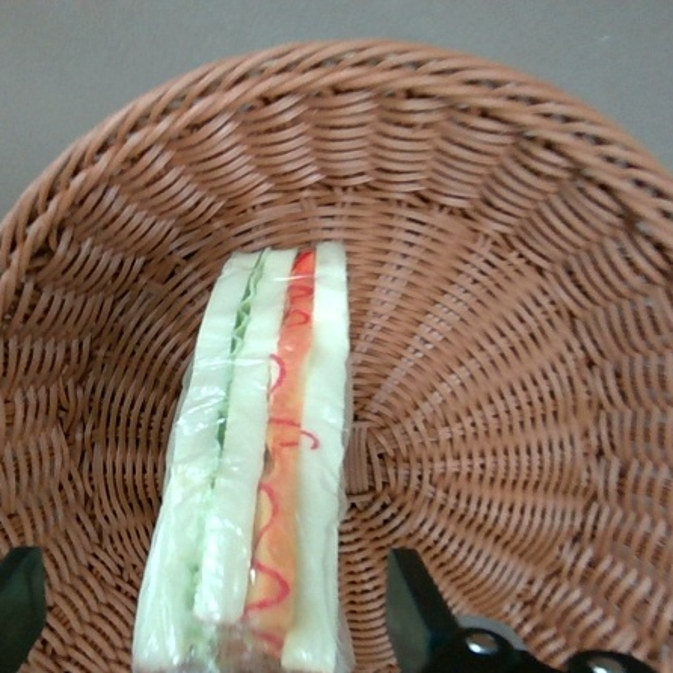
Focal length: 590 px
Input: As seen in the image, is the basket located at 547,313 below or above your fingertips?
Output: Above.
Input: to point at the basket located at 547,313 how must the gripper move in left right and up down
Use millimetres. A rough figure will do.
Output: Right: 126 mm, up: 63 mm.
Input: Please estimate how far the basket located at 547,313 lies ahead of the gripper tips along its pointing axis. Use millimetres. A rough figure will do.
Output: 80 mm.
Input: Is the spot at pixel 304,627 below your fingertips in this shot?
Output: Yes.
